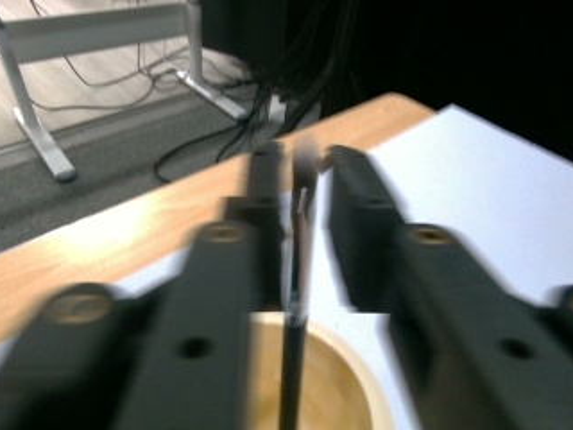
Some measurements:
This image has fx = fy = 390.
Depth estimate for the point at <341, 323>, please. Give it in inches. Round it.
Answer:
12in.
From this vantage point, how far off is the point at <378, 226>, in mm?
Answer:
83mm.
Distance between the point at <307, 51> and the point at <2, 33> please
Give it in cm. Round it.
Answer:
113cm.
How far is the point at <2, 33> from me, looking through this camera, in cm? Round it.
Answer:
129cm.
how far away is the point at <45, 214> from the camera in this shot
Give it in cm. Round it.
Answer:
123cm.
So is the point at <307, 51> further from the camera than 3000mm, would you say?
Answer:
No.
